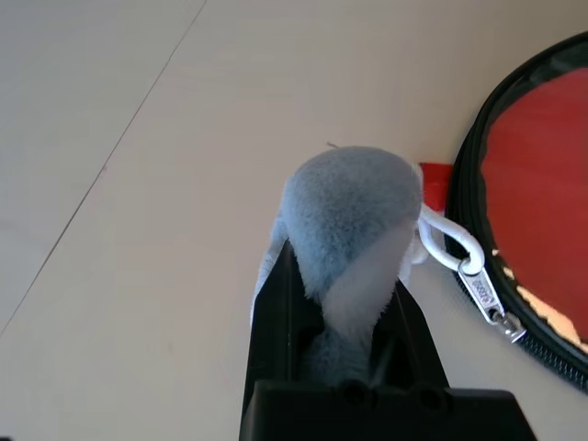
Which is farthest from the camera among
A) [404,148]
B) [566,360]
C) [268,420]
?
[404,148]

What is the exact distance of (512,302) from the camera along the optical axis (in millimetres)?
147

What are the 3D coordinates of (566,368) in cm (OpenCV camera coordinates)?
(10.2, 5.5, 13.6)

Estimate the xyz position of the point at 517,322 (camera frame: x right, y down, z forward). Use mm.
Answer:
(92, 41, 148)

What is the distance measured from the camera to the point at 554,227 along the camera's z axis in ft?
0.49

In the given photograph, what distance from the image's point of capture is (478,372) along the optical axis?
0.15 metres

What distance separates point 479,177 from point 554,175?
1.14 inches

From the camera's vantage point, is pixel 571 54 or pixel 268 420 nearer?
pixel 268 420

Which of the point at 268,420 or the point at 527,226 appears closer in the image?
the point at 268,420

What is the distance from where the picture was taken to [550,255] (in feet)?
0.48

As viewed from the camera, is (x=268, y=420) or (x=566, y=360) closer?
(x=268, y=420)

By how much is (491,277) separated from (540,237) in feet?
0.08

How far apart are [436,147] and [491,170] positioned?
0.03 metres

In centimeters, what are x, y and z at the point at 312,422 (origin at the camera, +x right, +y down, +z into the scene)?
(0.3, 3.1, 5.5)

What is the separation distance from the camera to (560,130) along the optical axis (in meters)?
0.16

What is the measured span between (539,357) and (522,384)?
0.50 inches

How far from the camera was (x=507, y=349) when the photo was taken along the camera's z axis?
0.490 ft

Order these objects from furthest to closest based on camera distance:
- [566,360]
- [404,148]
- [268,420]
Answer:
1. [404,148]
2. [566,360]
3. [268,420]

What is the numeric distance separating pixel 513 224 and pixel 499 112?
2.23 inches

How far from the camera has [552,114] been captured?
163 mm

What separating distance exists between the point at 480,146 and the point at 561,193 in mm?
40

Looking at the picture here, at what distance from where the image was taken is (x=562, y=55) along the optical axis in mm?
169

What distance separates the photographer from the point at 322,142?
223 mm
